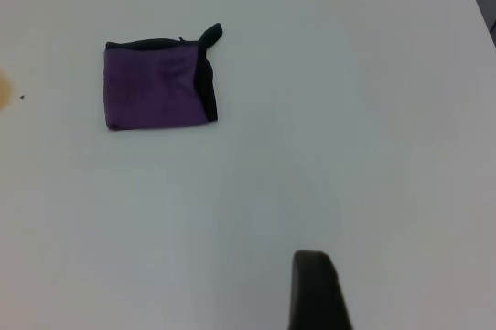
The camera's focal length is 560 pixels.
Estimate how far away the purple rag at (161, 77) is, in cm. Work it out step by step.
Real size ≈ 11.4 cm
Endpoints: (103, 81), (213, 74)
Apparent size = √((213 − 103)² + (81 − 74)²) = 110 px
Distance from the camera = focal length × real size / apparent size = 560 × 11.4 / 110 = 58.0 cm
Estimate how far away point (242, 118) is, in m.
0.560
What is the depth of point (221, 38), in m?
0.618
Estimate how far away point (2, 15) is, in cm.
64.5
